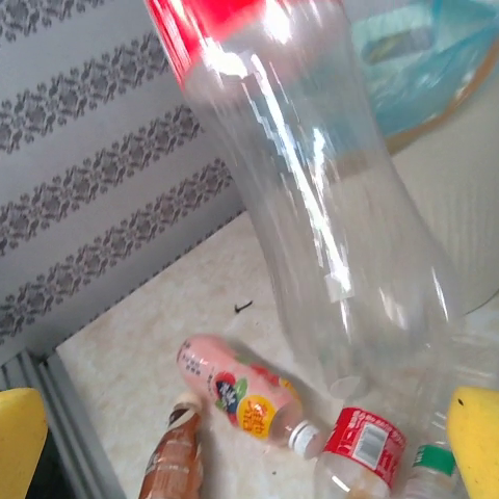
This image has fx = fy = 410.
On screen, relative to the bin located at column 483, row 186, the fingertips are lower.
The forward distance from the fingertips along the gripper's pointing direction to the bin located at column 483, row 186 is 291mm.
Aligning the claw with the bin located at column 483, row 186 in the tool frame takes 220mm right and 33mm down.
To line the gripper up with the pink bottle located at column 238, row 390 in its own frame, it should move 5mm left and 241mm down.
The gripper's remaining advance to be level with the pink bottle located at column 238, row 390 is 253mm.
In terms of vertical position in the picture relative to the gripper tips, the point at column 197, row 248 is further up.
